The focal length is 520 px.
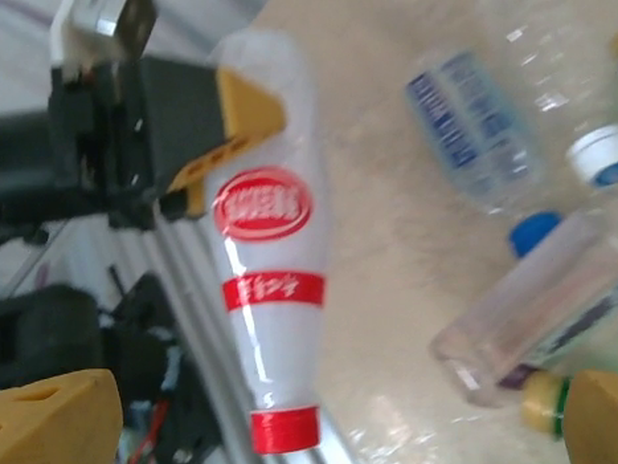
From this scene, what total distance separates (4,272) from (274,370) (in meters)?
0.656

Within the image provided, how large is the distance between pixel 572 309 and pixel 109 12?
0.878 ft

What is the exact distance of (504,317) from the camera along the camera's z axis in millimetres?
258

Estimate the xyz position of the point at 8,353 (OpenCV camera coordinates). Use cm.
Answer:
(-21.3, 8.6, 38.6)

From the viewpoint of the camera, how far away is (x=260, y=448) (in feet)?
0.755

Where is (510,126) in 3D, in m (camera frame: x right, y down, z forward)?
(0.118, -0.062, 0.296)

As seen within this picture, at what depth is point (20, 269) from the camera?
2.480 feet

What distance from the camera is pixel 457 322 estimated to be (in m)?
0.278

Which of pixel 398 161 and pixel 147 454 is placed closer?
pixel 398 161

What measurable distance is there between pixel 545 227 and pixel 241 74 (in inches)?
7.12

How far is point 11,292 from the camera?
0.751 metres

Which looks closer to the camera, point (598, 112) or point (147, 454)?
point (598, 112)

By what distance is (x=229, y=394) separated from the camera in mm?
447

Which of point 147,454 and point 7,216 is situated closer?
point 7,216

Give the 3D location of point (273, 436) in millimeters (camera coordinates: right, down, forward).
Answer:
(-15, 87, 228)

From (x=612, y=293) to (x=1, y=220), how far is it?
0.967ft

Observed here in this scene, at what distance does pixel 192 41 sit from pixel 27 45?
17.9 cm

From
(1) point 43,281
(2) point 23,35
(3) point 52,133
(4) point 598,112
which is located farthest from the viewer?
(1) point 43,281

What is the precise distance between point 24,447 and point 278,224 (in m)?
0.173

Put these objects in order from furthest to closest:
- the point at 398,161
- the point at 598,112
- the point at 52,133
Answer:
1. the point at 398,161
2. the point at 598,112
3. the point at 52,133

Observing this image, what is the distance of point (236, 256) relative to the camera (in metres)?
0.242

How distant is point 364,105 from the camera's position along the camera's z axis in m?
0.441

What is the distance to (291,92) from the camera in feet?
0.847
